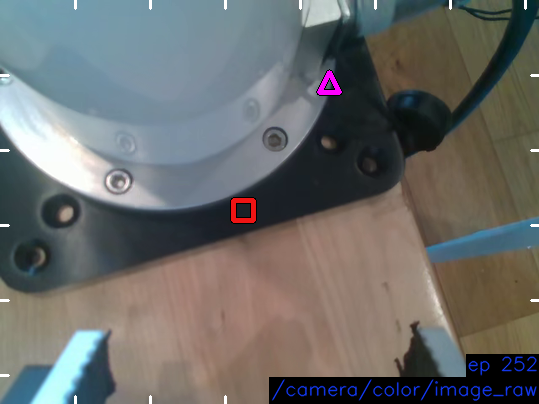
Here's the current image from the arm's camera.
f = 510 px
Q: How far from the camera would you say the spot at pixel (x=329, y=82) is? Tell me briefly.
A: 16.9 centimeters, roughly.
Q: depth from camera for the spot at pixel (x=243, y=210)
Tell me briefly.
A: Depth: 17.2 centimeters.
